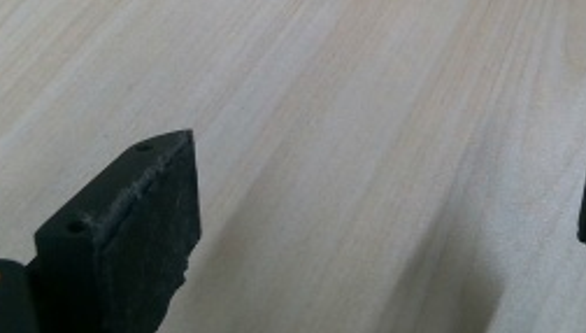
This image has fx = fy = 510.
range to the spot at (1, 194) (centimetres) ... 12.0
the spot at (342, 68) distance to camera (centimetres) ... 13.2
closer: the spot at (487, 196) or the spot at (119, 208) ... spot at (119, 208)
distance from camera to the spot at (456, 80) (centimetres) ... 13.3
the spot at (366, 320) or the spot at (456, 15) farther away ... spot at (456, 15)
